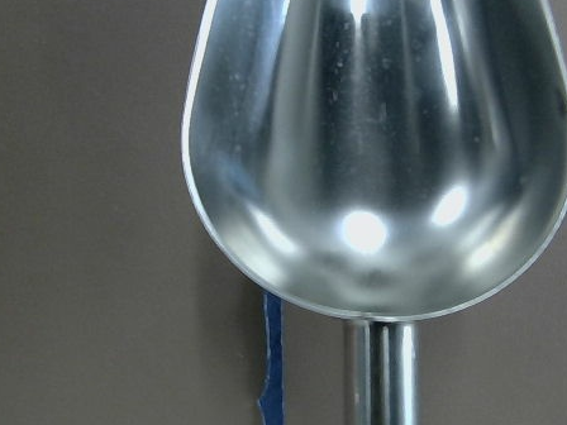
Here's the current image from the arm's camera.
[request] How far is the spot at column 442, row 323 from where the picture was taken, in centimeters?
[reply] 21.6
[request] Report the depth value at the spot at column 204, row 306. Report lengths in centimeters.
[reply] 22.1
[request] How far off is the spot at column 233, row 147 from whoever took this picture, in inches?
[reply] 5.4
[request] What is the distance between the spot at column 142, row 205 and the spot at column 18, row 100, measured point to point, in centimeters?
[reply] 5.8
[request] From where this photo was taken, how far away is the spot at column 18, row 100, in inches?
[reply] 8.8
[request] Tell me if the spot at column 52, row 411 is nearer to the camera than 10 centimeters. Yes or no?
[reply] no
